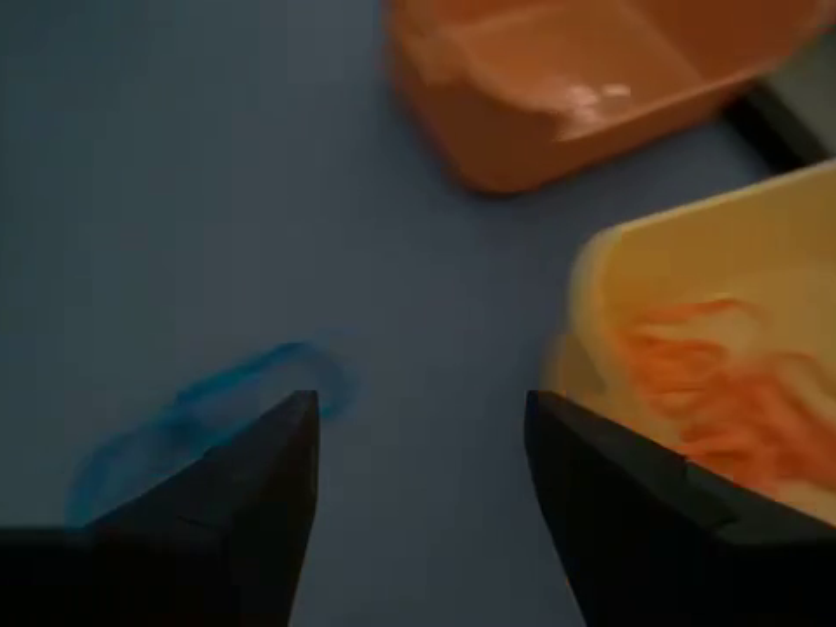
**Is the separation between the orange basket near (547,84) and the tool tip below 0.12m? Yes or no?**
No.

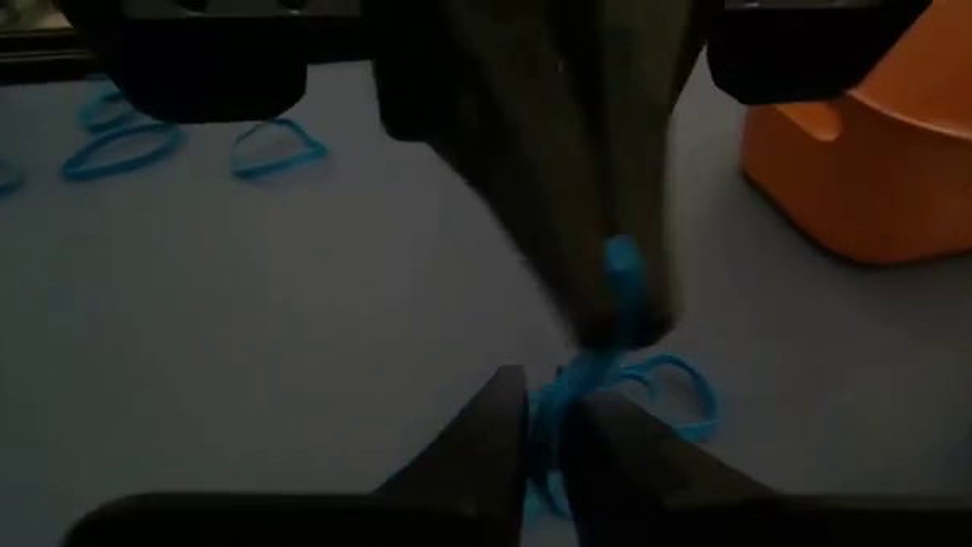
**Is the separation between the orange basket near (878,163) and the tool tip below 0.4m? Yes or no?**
Yes.

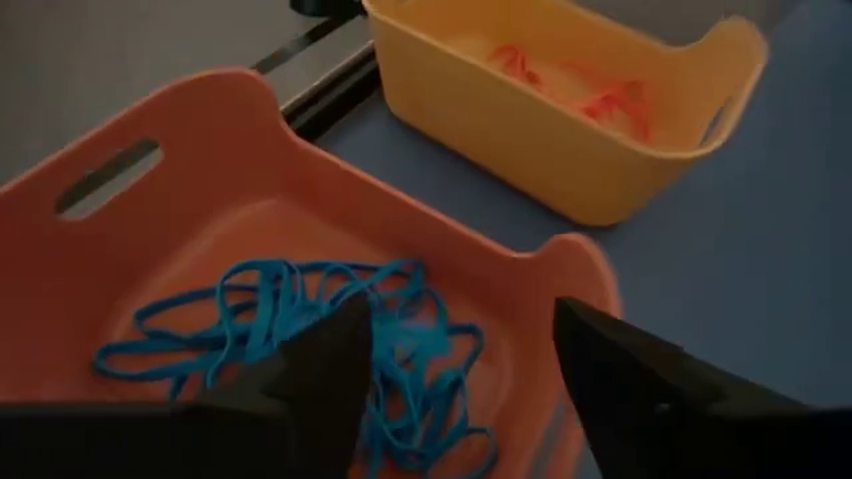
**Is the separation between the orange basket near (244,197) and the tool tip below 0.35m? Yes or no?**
Yes.

